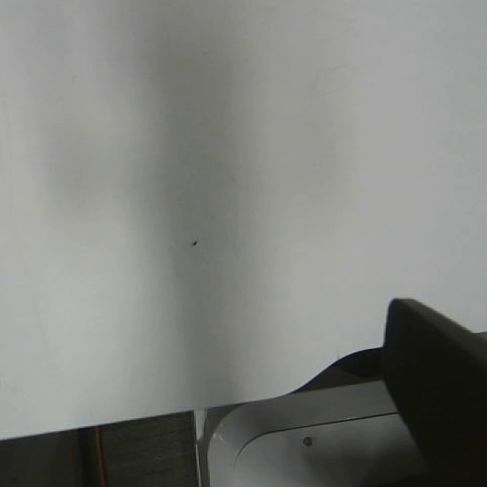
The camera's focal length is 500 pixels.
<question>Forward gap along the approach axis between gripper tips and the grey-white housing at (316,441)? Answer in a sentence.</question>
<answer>Along the tool axis, the grey-white housing at (316,441) sits beyond the tool tip by 15.8 centimeters.</answer>
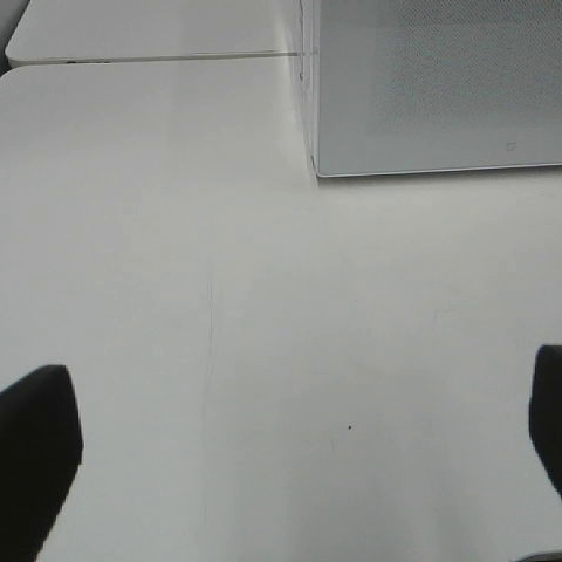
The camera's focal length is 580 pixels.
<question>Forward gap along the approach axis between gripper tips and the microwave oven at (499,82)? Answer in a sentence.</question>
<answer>Along the tool axis, the microwave oven at (499,82) sits beyond the tool tip by 38.5 centimeters.</answer>
